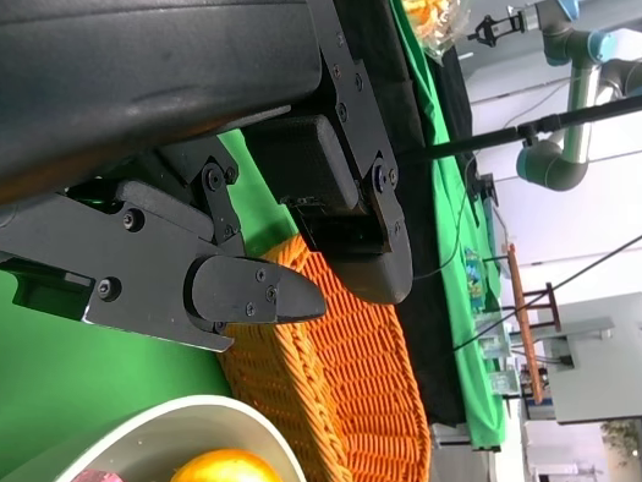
Need to know how much deeper the surface at (433,348) is than the surface at (423,76).
Approximately 0.13 metres.
Depth estimate for the surface at (577,312), please.
It's about 1.61 metres away.
Is the surface at (565,409) or the surface at (531,285) the nearer one?
That's the surface at (565,409).
